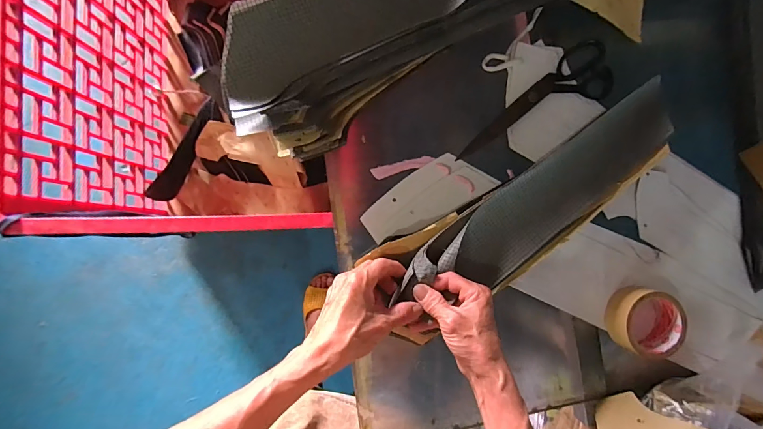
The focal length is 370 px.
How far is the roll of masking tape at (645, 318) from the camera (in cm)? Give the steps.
Edge pixels: (603, 322), (687, 322)
Real size ≈ 12.0 cm
Apparent size = 687 - 603 = 84 px
Depth = focal length · real size / apparent size = 370 · 12.0 / 84 = 52.9 cm
